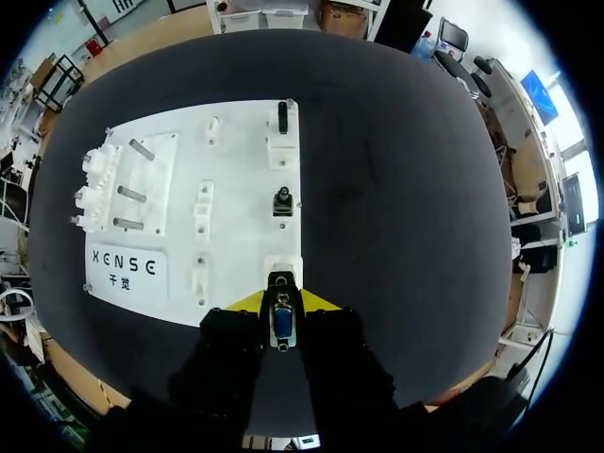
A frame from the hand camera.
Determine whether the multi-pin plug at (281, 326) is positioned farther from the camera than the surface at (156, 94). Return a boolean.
False
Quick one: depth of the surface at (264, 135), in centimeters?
19.8cm.
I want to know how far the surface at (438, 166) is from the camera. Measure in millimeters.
219mm.
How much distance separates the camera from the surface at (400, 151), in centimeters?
21.7cm.
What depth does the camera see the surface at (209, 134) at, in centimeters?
18.5cm.
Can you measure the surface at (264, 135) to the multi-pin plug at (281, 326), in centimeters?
18.1cm.
